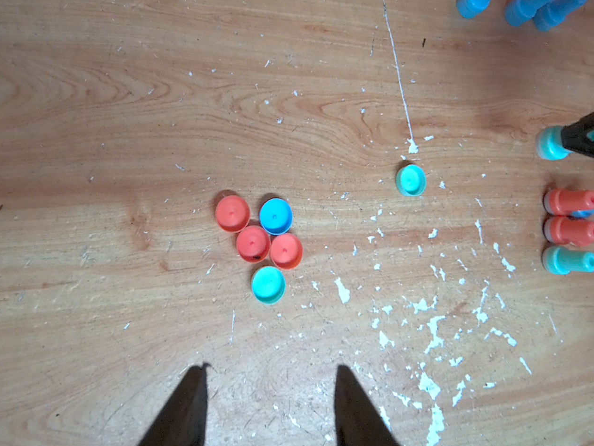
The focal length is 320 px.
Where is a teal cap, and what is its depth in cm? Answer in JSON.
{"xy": [411, 176], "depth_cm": 28.5}
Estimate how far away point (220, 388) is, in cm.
23.2
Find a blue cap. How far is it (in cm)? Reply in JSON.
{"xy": [276, 215], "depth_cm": 25.1}
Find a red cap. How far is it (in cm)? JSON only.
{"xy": [285, 245], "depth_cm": 25.1}
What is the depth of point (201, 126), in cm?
24.8
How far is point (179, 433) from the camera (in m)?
0.070
